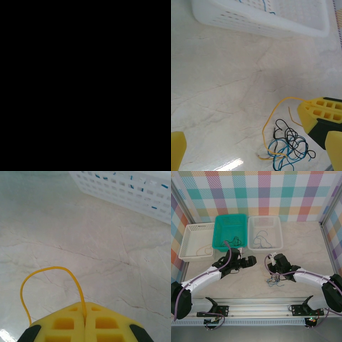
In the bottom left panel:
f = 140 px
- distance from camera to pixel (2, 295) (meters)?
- 0.189m
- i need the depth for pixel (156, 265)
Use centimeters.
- 18.0cm
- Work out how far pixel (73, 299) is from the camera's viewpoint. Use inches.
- 7.0in
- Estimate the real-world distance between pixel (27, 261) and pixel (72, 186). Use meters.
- 0.150m
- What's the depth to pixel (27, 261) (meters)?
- 0.203m
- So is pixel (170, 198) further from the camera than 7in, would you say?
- Nope
